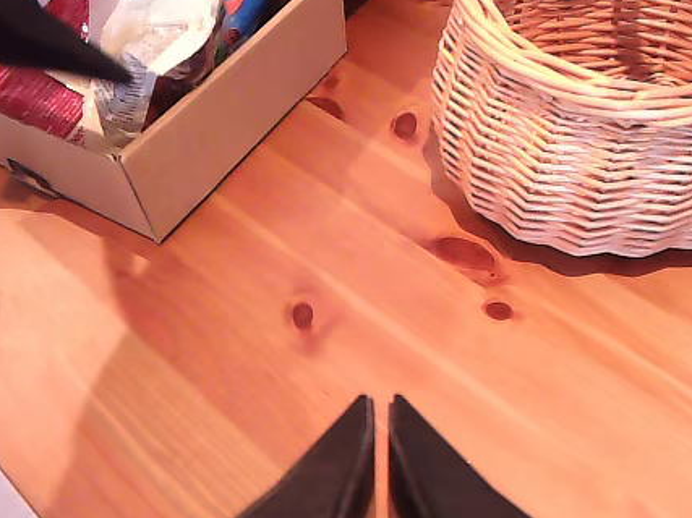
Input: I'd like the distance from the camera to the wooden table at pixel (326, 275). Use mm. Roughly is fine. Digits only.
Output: 401
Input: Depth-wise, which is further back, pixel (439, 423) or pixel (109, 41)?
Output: pixel (109, 41)
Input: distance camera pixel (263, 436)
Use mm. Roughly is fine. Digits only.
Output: 346
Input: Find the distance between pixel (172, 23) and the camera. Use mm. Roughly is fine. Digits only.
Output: 403
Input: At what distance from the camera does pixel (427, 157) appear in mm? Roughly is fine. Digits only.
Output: 448
